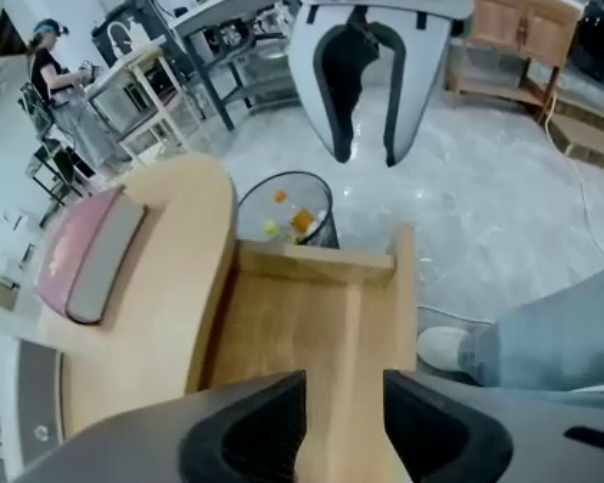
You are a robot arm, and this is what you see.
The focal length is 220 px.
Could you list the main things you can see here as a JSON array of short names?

["black gripper fingers", "pale two-pronged device", "light wooden surface", "open wooden drawer or compartment", "pink and grey object", "waste bin", "wooden cabinet", "work tables", "standing person", "leg in light blue trousers", "white shoe", "white cable"]

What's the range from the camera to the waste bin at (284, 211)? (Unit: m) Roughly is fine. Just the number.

0.60

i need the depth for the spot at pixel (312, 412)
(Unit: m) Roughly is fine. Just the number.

0.20

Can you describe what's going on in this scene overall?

This is an indoor workspace with a shiny pale floor, seen from just above a light wooden piece of furniture with an open compartment. Dark gripper fingers reach in from the bottom edge, and another gripper-like device with two prongs hangs down from the top. A person stands by some tables in the upper left, and someone's leg in light blue trousers shows at the right.

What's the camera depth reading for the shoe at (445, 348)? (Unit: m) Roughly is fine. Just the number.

0.40

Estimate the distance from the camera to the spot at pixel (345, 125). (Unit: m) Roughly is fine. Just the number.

0.15

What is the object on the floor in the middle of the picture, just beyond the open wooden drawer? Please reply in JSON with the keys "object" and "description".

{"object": "waste bin", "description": "a round, dark-rimmed bin with some orange and yellow items inside"}

